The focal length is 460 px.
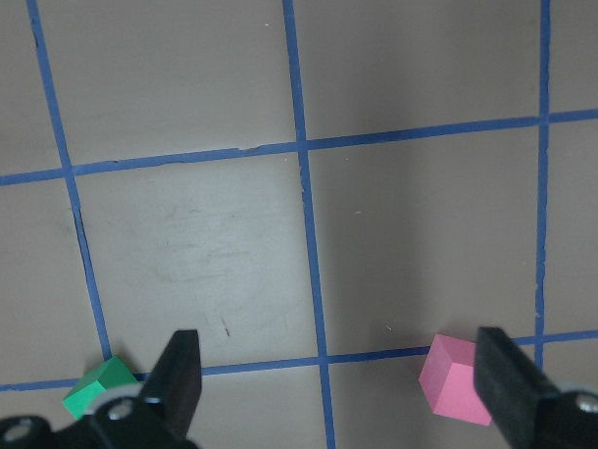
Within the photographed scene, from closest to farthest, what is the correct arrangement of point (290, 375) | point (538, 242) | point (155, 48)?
1. point (155, 48)
2. point (538, 242)
3. point (290, 375)

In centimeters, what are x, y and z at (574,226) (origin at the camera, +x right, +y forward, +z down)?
(28.5, 46.9, 0.3)

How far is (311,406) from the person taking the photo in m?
0.519

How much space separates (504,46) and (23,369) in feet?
1.985

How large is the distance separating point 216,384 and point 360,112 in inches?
13.13

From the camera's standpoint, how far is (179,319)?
496 mm

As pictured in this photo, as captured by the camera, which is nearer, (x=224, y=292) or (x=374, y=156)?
(x=374, y=156)

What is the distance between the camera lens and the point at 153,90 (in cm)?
44.2

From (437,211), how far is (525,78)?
0.493 ft

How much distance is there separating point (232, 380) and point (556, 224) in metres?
0.384

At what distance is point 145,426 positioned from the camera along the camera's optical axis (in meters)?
0.093

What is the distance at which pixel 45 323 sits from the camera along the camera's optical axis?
1.636ft

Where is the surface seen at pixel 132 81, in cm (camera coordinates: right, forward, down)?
(-15.9, 44.0, -13.6)

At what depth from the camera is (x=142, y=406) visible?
102 millimetres

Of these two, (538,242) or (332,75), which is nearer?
(332,75)

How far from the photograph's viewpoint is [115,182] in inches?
18.22

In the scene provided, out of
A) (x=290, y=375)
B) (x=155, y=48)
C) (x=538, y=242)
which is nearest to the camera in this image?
(x=155, y=48)

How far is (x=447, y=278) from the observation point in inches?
19.01

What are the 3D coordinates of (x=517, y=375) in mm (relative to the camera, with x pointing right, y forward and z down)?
(55, 114, 38)

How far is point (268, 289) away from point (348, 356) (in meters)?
0.117

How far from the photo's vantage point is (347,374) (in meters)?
0.510

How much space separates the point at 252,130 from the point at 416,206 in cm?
18.1

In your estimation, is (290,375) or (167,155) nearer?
(167,155)
